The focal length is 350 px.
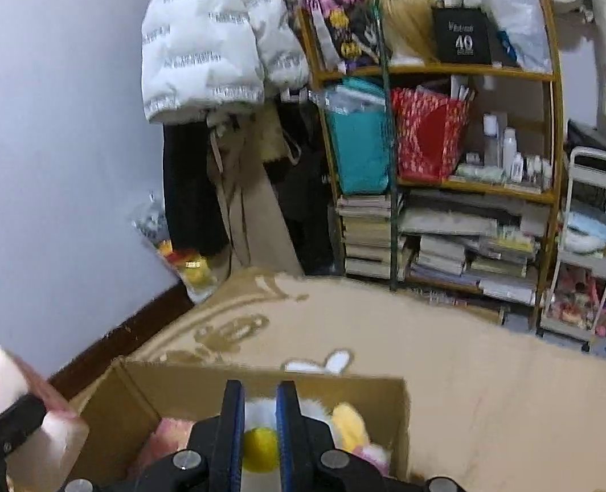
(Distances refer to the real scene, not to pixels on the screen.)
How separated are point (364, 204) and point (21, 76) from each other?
3.710 ft

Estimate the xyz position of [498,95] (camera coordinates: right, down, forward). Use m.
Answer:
(0.622, -0.495, 0.917)

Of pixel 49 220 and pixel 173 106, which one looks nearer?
pixel 173 106

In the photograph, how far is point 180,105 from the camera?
2.344ft

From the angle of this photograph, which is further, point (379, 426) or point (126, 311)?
point (126, 311)

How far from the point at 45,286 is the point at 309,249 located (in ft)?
2.907

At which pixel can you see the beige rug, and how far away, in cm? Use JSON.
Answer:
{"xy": [517, 408], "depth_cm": 28.5}

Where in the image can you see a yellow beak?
(261, 445)

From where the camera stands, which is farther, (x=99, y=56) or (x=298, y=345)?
(x=99, y=56)

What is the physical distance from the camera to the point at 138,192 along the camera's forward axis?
111.8 cm

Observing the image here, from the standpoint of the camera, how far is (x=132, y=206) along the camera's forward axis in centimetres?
111.2

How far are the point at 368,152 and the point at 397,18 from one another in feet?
1.314

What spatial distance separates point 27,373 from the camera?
0.131 m

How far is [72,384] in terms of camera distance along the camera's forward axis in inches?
37.57

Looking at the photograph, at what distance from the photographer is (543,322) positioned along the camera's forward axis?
2.859 feet

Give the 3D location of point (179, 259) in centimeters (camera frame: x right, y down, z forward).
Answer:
(-40.8, 3.8, 111.6)

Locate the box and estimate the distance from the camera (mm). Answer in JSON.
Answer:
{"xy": [147, 396], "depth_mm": 283}

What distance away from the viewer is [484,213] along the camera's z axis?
93.8 cm

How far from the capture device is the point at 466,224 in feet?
3.117

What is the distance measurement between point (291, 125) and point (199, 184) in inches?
14.30
